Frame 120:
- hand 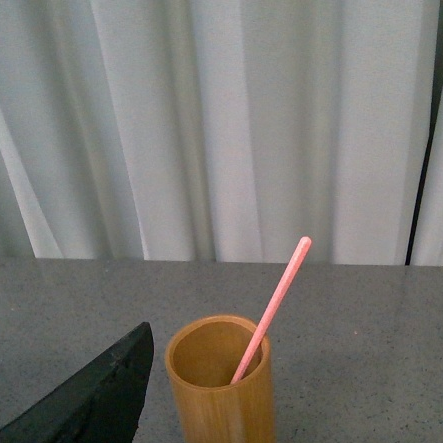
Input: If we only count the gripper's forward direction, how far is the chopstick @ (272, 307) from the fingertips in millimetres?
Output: 166 mm
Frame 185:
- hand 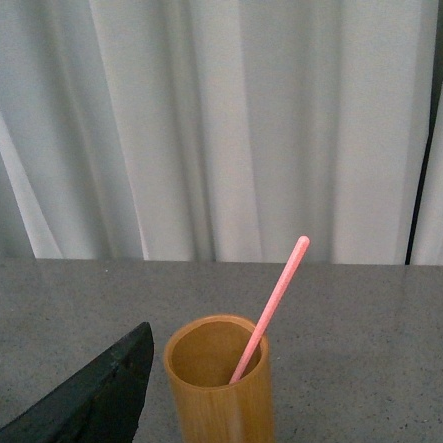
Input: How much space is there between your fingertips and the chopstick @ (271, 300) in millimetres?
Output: 209 mm
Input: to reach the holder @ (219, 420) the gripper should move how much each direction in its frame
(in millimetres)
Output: 50 mm to the left, then 186 mm down, then 110 mm forward
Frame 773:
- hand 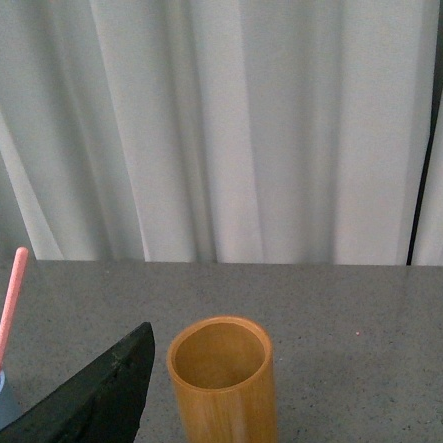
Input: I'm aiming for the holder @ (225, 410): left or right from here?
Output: left
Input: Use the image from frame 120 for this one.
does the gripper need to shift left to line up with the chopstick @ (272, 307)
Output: yes
